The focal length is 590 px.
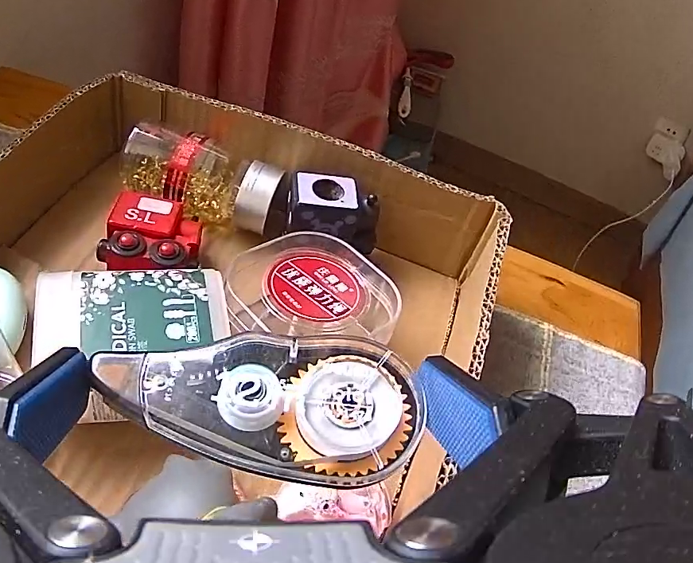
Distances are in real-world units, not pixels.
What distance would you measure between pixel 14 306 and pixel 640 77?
4.139 feet

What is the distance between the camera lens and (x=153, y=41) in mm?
670

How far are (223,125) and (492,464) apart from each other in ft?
0.960

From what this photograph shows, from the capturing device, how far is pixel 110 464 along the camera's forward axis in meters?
0.233

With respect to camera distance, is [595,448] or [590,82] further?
[590,82]

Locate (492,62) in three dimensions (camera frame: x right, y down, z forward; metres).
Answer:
(0.334, -0.471, 1.221)

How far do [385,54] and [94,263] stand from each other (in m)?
0.839

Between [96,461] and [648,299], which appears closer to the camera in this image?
[96,461]

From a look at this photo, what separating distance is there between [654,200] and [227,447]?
1.417 metres

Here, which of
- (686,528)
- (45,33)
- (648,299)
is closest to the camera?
(686,528)

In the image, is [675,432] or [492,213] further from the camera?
[492,213]

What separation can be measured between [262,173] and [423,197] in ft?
0.299

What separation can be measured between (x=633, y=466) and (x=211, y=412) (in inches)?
3.55

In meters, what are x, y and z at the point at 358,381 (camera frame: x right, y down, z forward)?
(0.003, 0.023, 0.137)

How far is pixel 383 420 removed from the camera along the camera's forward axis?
13.3cm

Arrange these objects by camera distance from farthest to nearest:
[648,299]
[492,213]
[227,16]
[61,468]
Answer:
[648,299] → [227,16] → [492,213] → [61,468]

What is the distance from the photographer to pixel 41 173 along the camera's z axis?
29.6 centimetres

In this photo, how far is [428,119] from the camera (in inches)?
45.34

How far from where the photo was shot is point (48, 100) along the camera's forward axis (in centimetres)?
40.9

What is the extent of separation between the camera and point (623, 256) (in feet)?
4.260

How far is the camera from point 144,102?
0.332m

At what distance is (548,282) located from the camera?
1.293ft

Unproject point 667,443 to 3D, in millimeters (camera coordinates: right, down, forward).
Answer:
(54, 27, 85)
